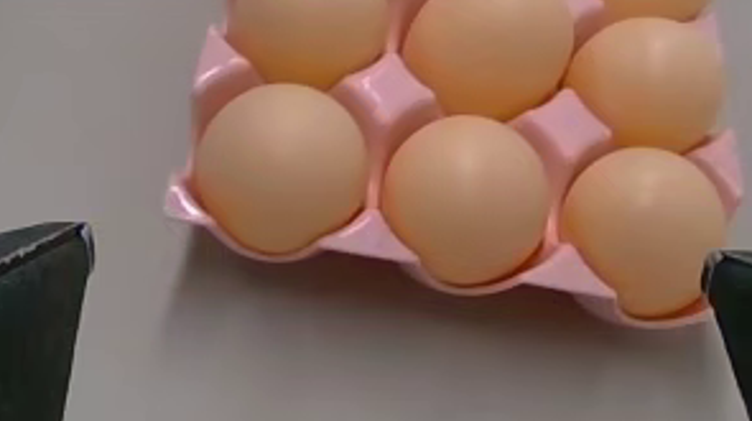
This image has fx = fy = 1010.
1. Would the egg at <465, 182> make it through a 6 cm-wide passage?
yes
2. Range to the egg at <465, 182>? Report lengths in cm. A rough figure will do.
~22 cm
